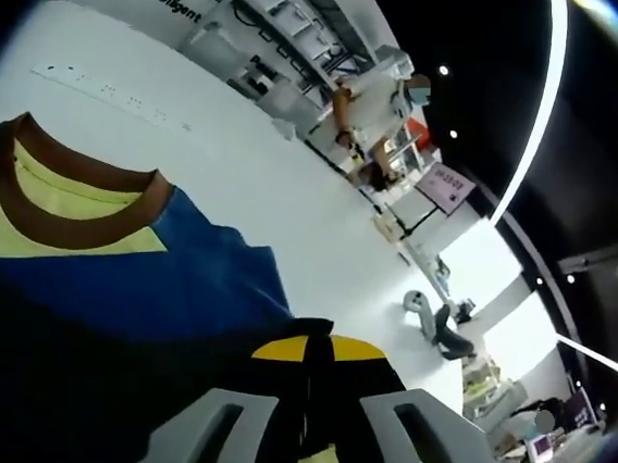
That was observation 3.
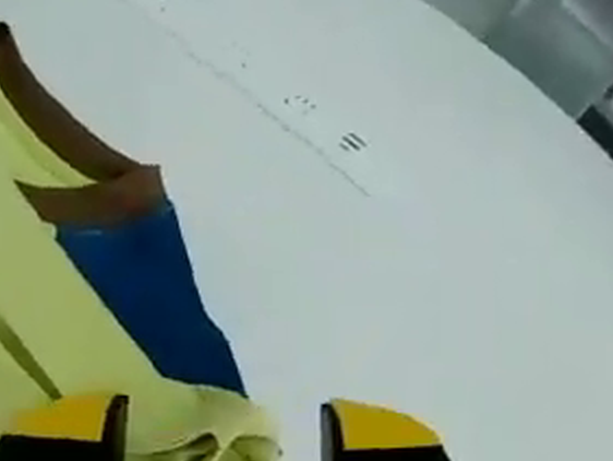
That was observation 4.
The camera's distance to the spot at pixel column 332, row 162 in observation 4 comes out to 27.4 cm.
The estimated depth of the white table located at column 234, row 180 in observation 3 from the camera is 26.3 cm.
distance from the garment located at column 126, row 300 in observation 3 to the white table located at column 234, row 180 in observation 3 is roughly 20.4 cm
